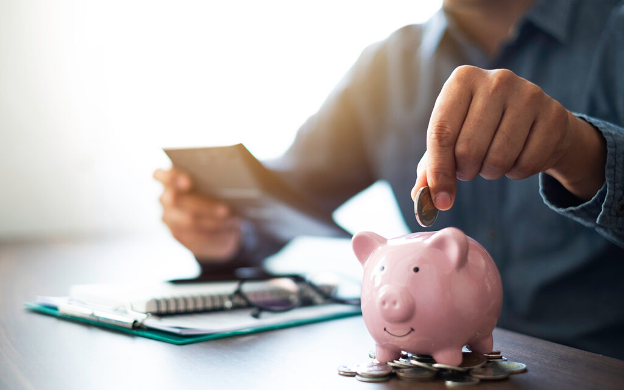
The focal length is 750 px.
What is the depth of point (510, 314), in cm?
85.1
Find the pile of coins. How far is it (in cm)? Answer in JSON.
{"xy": [436, 370], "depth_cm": 49.5}
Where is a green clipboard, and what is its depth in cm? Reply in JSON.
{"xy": [183, 339], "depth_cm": 57.9}
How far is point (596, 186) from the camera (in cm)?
61.9
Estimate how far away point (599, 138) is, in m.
0.598
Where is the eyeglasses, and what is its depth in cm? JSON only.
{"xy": [284, 294], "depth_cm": 72.1}
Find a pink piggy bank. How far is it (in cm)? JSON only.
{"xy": [428, 294], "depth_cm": 49.0}
